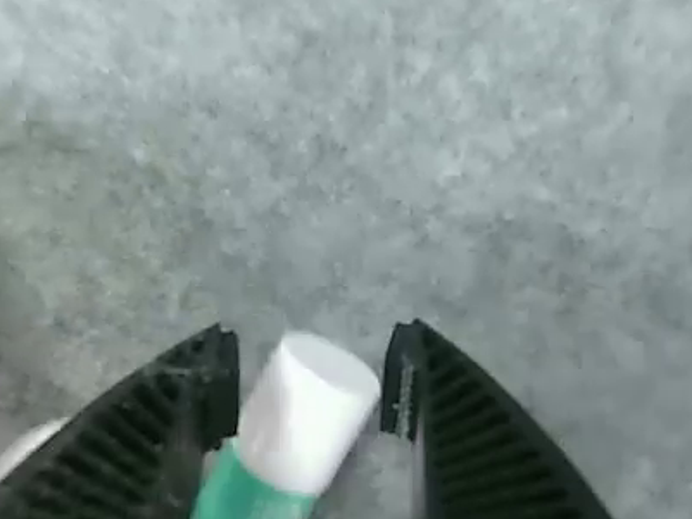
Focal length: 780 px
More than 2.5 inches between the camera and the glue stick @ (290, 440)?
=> yes
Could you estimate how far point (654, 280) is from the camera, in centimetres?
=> 14 centimetres from the camera.
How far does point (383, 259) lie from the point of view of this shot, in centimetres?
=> It's about 14 centimetres away.
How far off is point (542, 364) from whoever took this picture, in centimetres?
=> It's roughly 15 centimetres from the lens.
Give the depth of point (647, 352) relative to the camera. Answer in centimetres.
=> Roughly 15 centimetres from the viewpoint.
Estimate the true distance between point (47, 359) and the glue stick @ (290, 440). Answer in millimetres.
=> My estimate is 52 millimetres.
